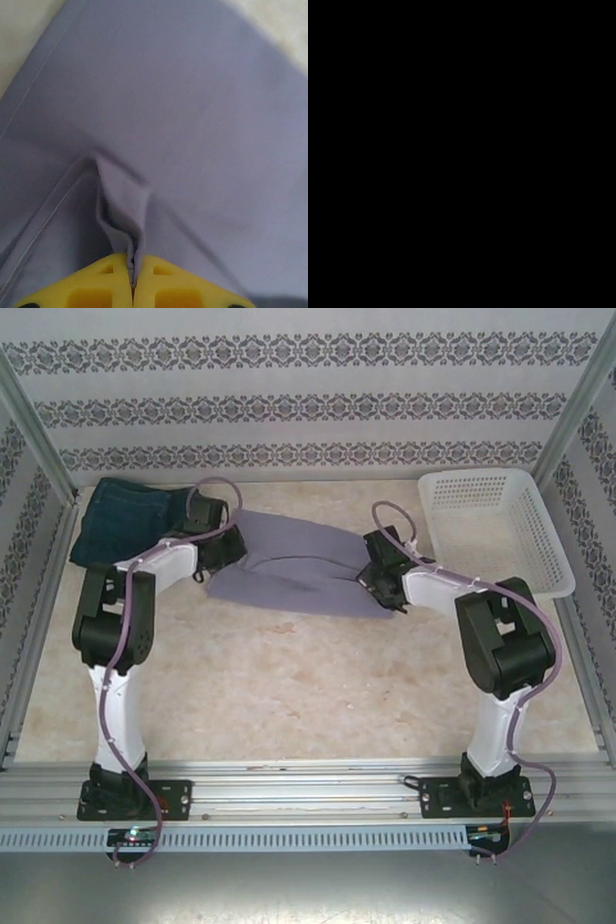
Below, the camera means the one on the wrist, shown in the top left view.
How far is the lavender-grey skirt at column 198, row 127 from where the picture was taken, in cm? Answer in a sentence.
In camera coordinates, the lavender-grey skirt at column 198, row 127 has a depth of 15.8 centimetres.
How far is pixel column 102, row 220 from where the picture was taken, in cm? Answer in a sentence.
In camera coordinates, pixel column 102, row 220 has a depth of 12.0 centimetres.
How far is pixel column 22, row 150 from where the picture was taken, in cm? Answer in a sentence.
In camera coordinates, pixel column 22, row 150 has a depth of 11.2 centimetres.
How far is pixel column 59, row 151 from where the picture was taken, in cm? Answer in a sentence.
In camera coordinates, pixel column 59, row 151 has a depth of 12.0 centimetres.
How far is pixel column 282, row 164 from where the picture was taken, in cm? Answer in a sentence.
In camera coordinates, pixel column 282, row 164 has a depth of 18.6 centimetres.
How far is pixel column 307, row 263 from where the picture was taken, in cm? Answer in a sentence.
In camera coordinates, pixel column 307, row 263 has a depth of 18.9 centimetres.
